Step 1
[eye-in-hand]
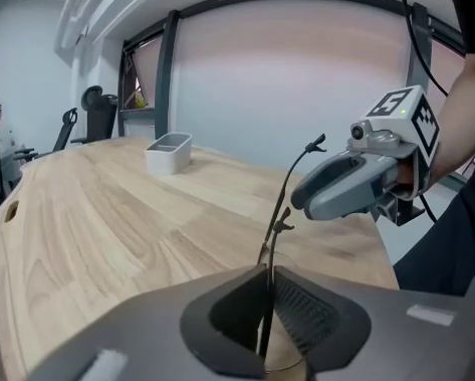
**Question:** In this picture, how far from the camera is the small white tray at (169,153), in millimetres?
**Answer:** 374 millimeters

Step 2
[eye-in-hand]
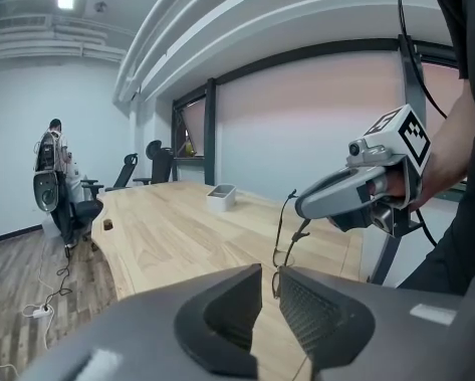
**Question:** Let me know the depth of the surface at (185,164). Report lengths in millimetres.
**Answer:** 2160 millimeters

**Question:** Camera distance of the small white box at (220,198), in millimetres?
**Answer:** 617 millimeters

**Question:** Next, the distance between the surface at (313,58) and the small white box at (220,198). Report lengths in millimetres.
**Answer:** 1180 millimeters

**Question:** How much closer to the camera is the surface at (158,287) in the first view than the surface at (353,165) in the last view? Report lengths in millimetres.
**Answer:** 41 millimeters

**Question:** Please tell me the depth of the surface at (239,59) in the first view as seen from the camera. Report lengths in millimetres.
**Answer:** 819 millimeters

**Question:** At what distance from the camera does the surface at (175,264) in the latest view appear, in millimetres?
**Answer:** 316 millimeters

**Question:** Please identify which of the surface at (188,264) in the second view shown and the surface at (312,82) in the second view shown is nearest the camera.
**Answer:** the surface at (188,264) in the second view shown

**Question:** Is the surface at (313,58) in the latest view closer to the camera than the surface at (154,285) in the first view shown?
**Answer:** no

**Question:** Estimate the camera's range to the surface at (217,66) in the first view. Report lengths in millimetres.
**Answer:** 910 millimeters

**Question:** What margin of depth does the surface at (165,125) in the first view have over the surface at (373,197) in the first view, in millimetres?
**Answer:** 1173 millimeters

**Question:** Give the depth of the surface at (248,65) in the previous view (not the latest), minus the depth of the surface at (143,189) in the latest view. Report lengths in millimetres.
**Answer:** -243 millimeters

